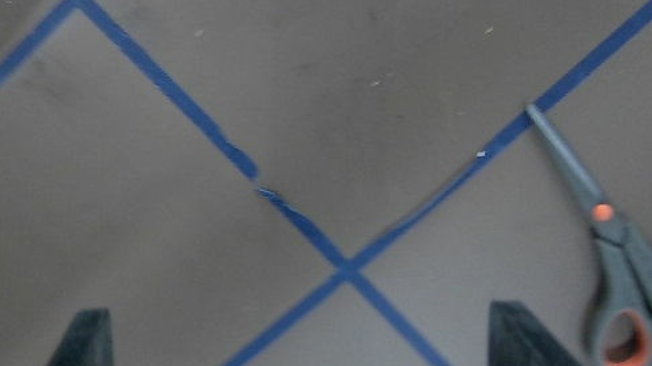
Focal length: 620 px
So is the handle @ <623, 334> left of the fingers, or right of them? right
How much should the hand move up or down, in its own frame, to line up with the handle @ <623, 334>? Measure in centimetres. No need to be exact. down 11 cm
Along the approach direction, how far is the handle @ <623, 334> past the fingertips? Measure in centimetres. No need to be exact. 22 cm
